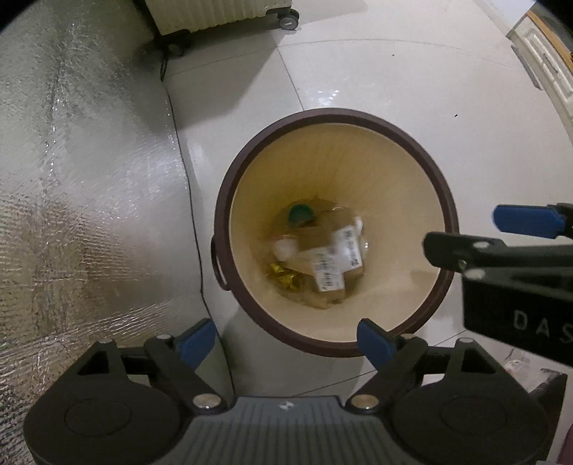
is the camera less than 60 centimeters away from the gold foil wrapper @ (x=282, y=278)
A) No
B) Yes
B) Yes
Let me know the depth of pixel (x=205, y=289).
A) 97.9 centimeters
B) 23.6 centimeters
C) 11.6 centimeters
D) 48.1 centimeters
D) 48.1 centimeters
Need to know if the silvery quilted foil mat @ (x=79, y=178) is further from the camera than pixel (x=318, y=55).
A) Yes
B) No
B) No
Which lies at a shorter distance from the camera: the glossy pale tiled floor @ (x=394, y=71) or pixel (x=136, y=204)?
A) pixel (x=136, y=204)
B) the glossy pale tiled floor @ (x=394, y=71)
A) pixel (x=136, y=204)
